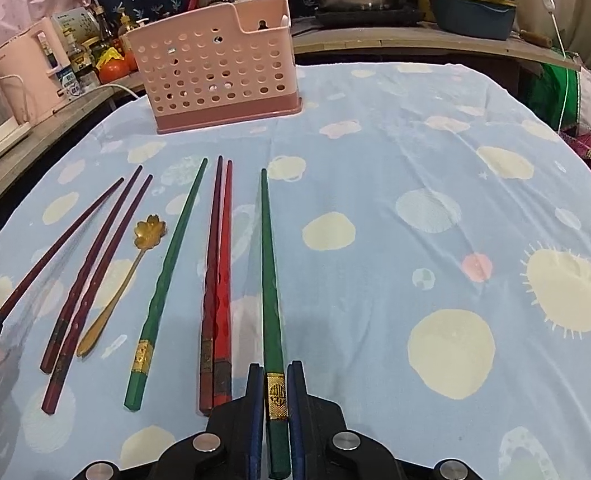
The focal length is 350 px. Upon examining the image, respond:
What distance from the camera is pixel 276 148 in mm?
316

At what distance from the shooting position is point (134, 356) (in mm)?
171

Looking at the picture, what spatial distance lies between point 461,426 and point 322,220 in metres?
0.152

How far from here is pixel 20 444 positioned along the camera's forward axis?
0.130m

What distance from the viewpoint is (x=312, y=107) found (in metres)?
0.387

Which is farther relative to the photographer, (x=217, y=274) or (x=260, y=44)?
(x=260, y=44)

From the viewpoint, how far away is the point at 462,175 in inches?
9.80

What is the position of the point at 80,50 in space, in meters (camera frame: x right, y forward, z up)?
(-0.670, 0.837, 0.648)

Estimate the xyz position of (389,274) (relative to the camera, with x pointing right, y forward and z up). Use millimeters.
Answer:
(53, 188, -18)

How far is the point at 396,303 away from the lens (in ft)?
0.568

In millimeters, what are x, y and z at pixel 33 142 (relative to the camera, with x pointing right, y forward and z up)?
(-455, 470, 194)

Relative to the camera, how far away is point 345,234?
0.710 ft

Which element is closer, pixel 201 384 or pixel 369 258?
pixel 201 384

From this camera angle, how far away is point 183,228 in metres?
0.246

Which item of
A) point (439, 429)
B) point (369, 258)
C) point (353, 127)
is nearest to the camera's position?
point (439, 429)

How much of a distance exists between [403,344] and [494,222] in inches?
4.57

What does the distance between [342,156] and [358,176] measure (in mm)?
36

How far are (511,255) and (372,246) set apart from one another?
0.090 meters

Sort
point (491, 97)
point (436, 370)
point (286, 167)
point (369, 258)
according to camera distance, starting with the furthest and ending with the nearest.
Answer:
point (491, 97), point (286, 167), point (369, 258), point (436, 370)

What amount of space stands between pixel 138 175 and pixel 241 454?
32.6 cm

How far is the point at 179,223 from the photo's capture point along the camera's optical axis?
0.814 feet

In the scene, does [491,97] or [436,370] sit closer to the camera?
[436,370]

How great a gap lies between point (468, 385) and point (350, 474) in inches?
3.98
